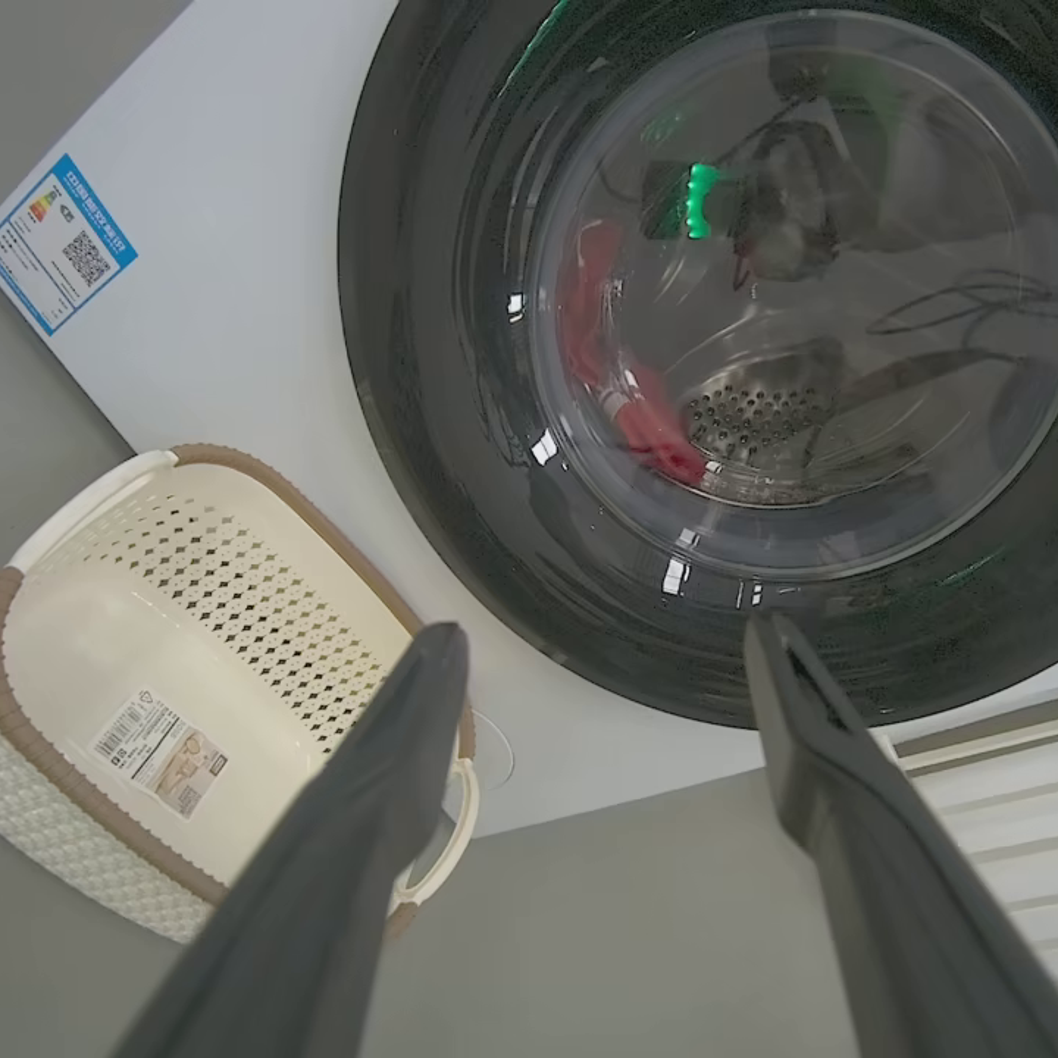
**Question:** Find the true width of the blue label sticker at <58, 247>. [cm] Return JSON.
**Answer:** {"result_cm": 6.4}

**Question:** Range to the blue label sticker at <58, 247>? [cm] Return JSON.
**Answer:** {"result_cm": 40.2}

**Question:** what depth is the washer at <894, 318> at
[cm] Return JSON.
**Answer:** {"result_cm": 39.5}

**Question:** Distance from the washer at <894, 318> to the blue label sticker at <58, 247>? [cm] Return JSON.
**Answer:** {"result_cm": 47.6}

